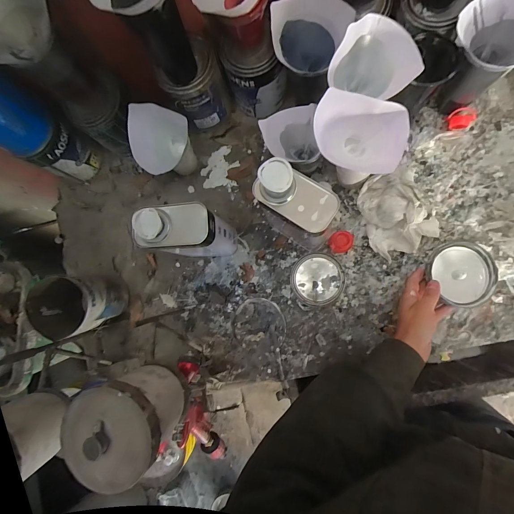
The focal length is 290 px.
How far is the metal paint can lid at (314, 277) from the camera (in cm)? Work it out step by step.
Edges: (290, 280), (345, 280)
True size ~ 10.3 cm
Size in pixels = 345 - 290 = 55 px
Depth = focal length * true size / size in pixels = 290 * 10.3 / 55 = 54.3 cm
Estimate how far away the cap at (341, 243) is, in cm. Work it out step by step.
Edges: (328, 242), (353, 242)
True size ~ 4.7 cm
Size in pixels = 353 - 328 = 25 px
Depth = focal length * true size / size in pixels = 290 * 4.7 / 25 = 54.5 cm
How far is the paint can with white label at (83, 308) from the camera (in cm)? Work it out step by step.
Edges: (27, 318), (127, 289)
True size ~ 19.5 cm
Size in pixels = sqrt((127 - 27)**2 + (318 - 289)**2) = 104 px
Depth = focal length * true size / size in pixels = 290 * 19.5 / 104 = 54.4 cm
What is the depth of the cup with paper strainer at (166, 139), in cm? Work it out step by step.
Edges: (155, 104), (155, 175)
True size ~ 13.9 cm
Size in pixels = 175 - 104 = 71 px
Depth = focal length * true size / size in pixels = 290 * 13.9 / 71 = 56.8 cm
